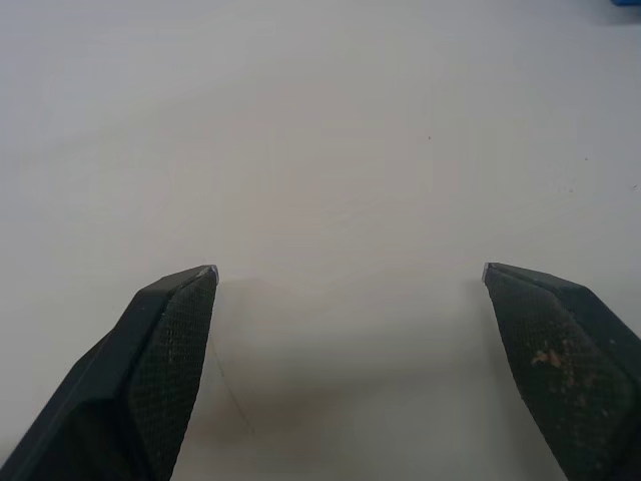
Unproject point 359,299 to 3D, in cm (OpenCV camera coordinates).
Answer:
(1.0, 1.5, 10.6)

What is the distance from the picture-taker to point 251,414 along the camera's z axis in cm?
9.0

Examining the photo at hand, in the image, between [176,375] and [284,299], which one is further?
[284,299]

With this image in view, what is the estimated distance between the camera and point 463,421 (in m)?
0.09

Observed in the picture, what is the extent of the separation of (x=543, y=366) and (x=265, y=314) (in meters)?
0.06

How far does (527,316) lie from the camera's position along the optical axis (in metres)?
0.08

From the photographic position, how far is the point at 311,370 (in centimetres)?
9.6

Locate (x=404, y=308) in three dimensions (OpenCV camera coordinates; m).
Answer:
(0.022, 0.017, 0.104)

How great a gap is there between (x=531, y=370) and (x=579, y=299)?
17mm

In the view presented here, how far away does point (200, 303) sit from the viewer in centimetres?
8.8

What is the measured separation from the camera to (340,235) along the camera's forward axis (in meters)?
0.12

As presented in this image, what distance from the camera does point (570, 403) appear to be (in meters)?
0.07

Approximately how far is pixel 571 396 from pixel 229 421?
0.07 m

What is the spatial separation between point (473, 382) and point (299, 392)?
0.04m

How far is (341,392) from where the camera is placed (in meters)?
0.09

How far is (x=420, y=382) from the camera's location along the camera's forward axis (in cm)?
9.3

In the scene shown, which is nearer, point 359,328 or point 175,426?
point 175,426

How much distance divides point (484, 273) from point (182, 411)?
7.7 centimetres

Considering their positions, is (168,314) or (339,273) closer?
(168,314)

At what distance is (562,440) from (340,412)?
0.04 metres

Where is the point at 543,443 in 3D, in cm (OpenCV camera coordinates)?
(4.7, 4.3, 8.3)
